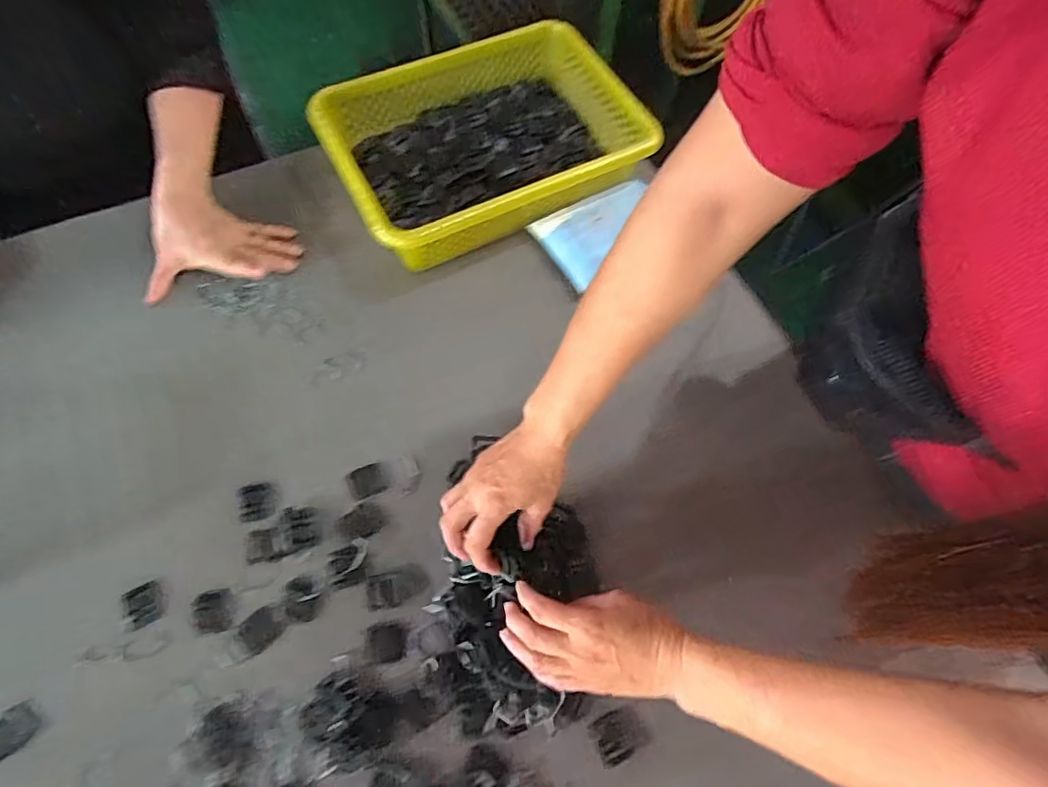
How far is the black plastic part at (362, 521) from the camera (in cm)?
52.1
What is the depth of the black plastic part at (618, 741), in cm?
45.2
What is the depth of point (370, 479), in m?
0.53
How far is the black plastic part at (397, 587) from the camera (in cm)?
49.7
